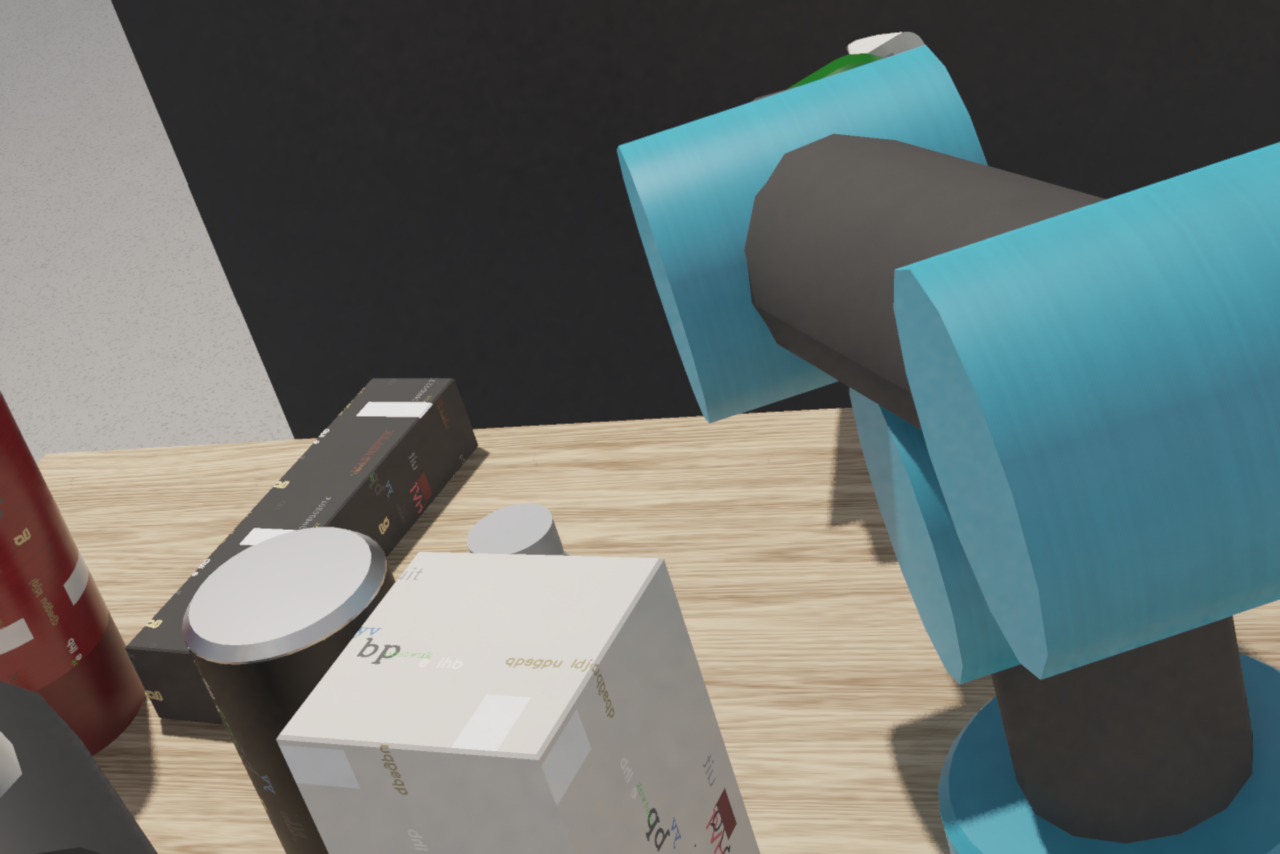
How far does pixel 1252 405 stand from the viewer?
42.5 centimetres

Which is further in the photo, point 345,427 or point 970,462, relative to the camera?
point 345,427

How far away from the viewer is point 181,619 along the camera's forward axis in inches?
34.82

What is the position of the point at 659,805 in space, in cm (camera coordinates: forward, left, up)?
(49.3, -0.4, -8.6)

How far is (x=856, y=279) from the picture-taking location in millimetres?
566

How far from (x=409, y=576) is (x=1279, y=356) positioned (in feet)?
0.685

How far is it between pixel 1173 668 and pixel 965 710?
162 millimetres

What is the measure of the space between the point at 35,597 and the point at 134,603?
0.129 meters

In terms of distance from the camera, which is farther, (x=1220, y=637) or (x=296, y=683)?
(x=296, y=683)

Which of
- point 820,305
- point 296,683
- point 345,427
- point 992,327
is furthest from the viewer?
point 345,427

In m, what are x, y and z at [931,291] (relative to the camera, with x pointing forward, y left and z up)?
(0.447, -0.060, 0.028)

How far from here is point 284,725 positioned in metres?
0.732

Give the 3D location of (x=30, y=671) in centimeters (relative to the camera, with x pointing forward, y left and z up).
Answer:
(86.2, 24.2, -9.7)

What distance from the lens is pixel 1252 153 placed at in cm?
47.0

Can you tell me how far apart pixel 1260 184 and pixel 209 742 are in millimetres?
552

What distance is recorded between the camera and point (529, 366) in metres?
1.281

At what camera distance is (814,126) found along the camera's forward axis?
0.661 meters

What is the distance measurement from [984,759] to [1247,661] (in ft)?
0.296

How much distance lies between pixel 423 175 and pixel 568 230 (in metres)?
0.089

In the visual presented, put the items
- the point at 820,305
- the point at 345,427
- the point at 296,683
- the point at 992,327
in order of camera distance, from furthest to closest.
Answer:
the point at 345,427, the point at 296,683, the point at 820,305, the point at 992,327

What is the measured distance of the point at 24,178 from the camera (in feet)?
12.340

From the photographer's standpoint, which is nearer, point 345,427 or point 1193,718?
point 1193,718

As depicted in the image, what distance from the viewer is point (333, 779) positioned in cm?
47.8
